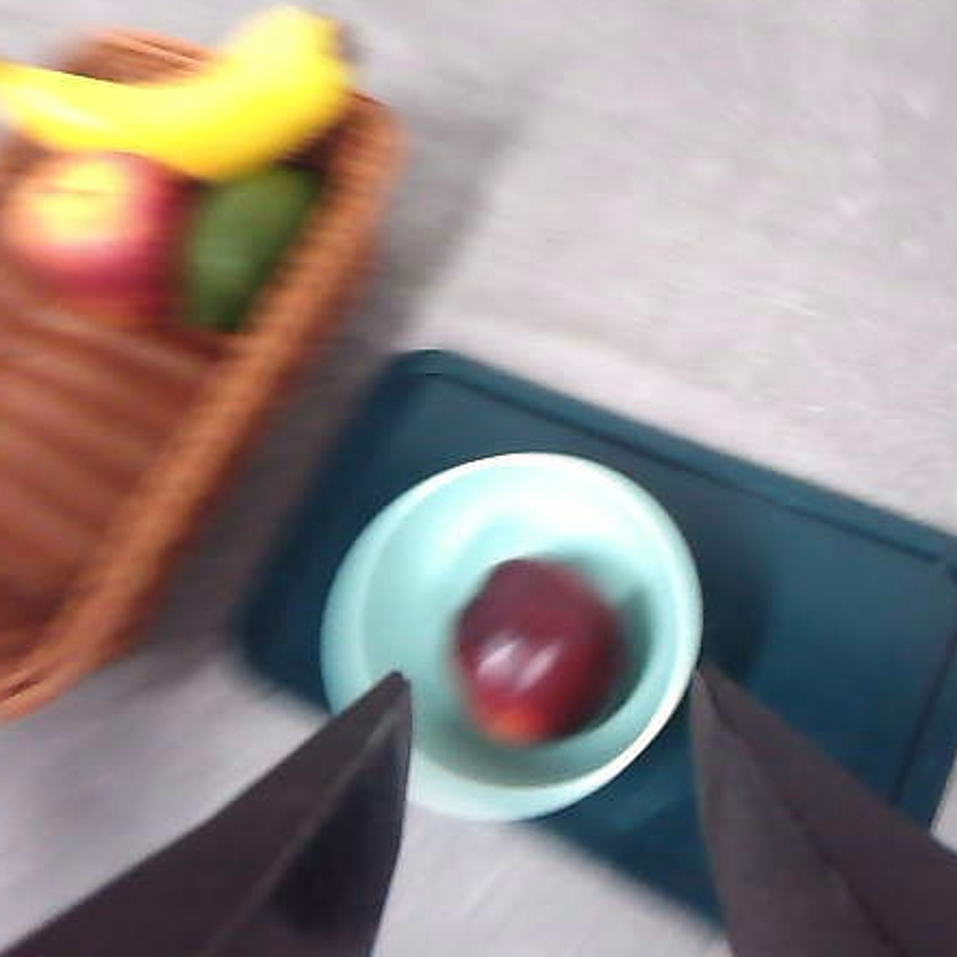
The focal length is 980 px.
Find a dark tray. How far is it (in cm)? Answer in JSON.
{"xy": [849, 610], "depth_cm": 35.7}
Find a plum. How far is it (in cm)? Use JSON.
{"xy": [541, 649], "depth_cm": 31.5}
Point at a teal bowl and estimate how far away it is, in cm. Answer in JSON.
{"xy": [422, 558], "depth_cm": 36.2}
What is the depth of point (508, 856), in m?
0.351
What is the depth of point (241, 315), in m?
0.418
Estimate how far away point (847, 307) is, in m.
0.409
